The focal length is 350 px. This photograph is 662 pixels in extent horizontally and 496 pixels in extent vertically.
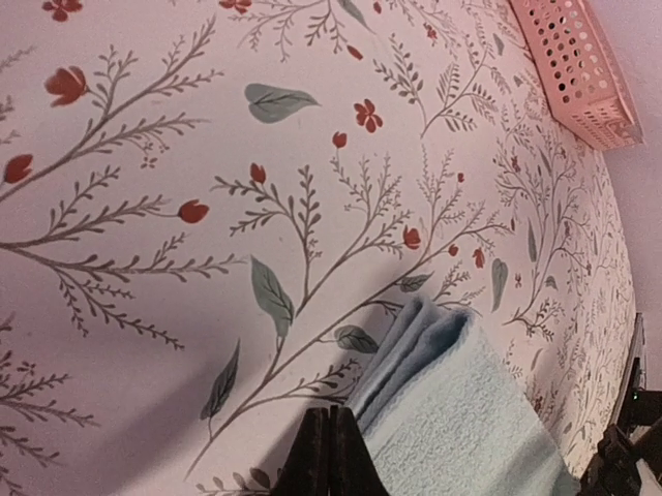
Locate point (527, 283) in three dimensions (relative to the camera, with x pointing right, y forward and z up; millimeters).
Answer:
(138, 217, -28)

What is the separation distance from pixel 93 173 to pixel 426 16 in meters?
0.227

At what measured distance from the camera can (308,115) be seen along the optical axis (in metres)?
0.139

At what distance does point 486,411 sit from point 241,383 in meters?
0.136

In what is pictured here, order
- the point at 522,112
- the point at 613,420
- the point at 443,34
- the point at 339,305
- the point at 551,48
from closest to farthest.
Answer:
1. the point at 339,305
2. the point at 443,34
3. the point at 522,112
4. the point at 551,48
5. the point at 613,420

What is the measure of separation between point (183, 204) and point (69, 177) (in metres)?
0.039

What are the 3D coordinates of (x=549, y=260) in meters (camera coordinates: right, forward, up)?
(0.178, 0.245, -0.014)

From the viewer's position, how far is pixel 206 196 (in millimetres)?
112

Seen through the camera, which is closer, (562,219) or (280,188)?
(280,188)

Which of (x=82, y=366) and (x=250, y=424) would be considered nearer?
(x=82, y=366)

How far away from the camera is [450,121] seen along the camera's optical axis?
7.57 inches

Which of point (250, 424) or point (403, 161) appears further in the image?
point (403, 161)

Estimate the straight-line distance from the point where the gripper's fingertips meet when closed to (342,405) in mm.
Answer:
37

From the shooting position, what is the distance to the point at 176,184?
4.21 inches

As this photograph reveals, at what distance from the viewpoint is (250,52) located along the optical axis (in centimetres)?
12.8

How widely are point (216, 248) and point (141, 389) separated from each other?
0.170 feet

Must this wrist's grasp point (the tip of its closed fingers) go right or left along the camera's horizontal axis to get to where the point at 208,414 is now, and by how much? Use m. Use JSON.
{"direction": "left", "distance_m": 0.039}

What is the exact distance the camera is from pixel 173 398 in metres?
0.096

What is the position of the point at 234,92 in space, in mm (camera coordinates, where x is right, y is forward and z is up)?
(-35, 122, 57)

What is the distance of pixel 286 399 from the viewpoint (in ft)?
0.382

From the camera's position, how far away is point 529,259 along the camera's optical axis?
22.3 centimetres

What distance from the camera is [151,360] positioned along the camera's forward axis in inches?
3.74

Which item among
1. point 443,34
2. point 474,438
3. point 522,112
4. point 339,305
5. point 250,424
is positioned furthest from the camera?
point 522,112

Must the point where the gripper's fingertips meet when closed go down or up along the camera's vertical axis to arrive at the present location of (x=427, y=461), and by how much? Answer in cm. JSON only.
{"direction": "down", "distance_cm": 5.0}

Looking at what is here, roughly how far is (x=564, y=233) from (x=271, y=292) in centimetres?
28.2

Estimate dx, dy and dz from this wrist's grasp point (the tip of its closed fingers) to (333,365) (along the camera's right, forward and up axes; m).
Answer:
(0.002, 0.035, 0.005)

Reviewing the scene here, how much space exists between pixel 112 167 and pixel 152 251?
0.099ft
